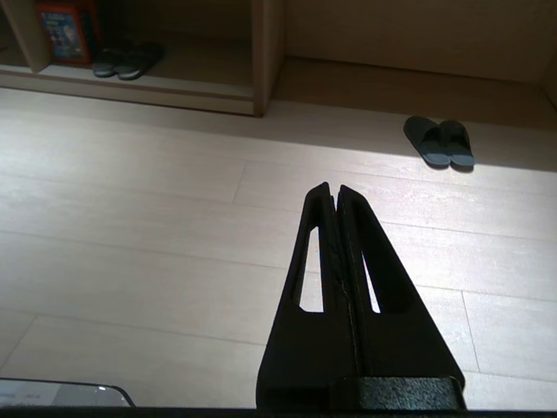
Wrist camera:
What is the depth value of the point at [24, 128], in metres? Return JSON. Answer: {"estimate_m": 1.274}
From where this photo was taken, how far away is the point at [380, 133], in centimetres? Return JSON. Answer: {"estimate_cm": 131.5}
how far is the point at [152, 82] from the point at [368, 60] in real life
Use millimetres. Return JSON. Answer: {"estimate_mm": 933}
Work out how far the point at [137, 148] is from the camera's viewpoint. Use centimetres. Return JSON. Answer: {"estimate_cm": 122.1}
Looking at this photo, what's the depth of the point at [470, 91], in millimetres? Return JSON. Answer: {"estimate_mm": 1555}
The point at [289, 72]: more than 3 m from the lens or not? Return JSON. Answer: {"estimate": false}
